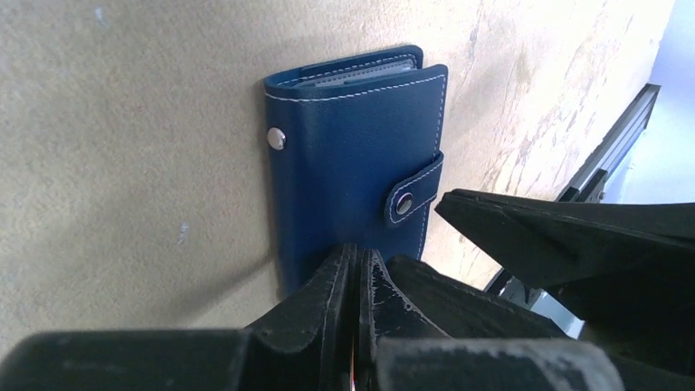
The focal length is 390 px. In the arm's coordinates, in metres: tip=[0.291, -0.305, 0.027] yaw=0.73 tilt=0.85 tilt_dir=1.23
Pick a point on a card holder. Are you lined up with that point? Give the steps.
Card holder: at (354, 108)
Spot straight below the gripper: (357, 254)
Offset right in the image ≈ -0.002 m
Offset up in the image ≈ 0.057 m
Image right, in the arm's axes = (cos(yaw), sin(yaw)) = (cos(0.73), sin(0.73)) = (0.745, 0.667)
Image up, in the arm's axes = (-sin(yaw), cos(yaw)) = (-0.667, 0.745)
Move = offset right × image right + offset up × image up = -0.002 × (0.745, 0.667) + 0.057 × (-0.667, 0.745) = (-0.040, 0.041) m
Goal = tip + move = (0.291, -0.305) + (-0.040, 0.041) = (0.251, -0.264) m
Length of the move = √((-0.040)² + 0.041²) = 0.057 m
Lined up (within 0.02 m)? 0.057 ≥ 0.02, so no
